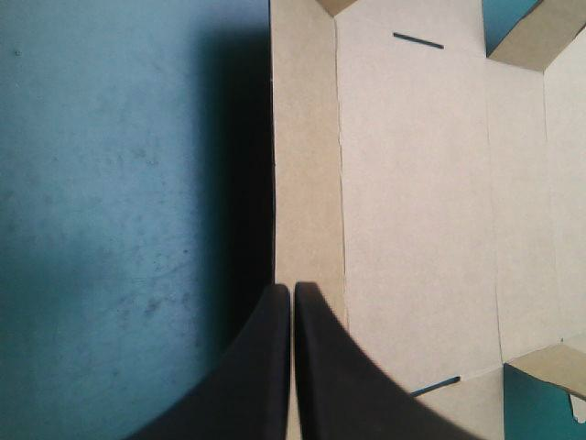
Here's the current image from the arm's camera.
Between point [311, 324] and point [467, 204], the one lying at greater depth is point [467, 204].
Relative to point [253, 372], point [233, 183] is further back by 199 mm.
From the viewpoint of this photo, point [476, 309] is 407 mm away.
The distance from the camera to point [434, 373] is 372 mm.
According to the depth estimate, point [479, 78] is 418 mm from the camera.
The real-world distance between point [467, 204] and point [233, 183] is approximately 231 mm.
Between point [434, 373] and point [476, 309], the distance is 74 mm.
